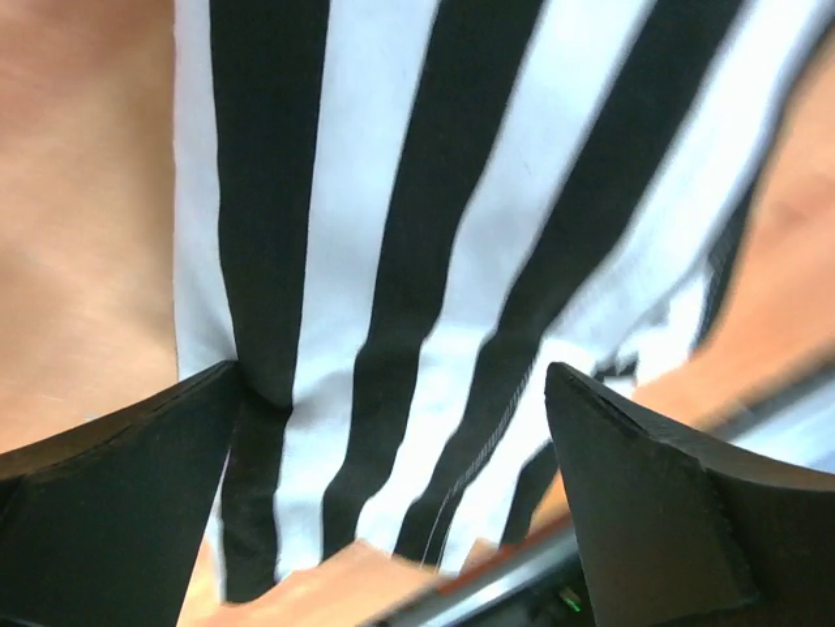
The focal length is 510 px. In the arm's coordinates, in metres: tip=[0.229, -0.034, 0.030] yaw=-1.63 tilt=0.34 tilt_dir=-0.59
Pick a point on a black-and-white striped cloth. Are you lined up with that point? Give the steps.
Black-and-white striped cloth: pixel (441, 199)
Where the gripper would land: (389, 365)
Gap right in the image ~ 0.015 m
Gap up in the image ~ 0.051 m
Image right, in the arm's axes = (cos(yaw), sin(yaw)) = (cos(-1.63), sin(-1.63)) = (-0.059, -0.998)
Image up, in the arm's axes = (-sin(yaw), cos(yaw)) = (0.998, -0.059)
Move = gap right * image right + gap up * image up = 0.015 * (-0.059, -0.998) + 0.051 * (0.998, -0.059) = (0.050, -0.018) m
Goal = tip + move = (0.229, -0.034) + (0.050, -0.018) = (0.279, -0.052) m
Length of the move = sqrt(0.050**2 + (-0.018)**2) = 0.053 m
Lined up (within 0.02 m)? 0.053 >= 0.02, so no
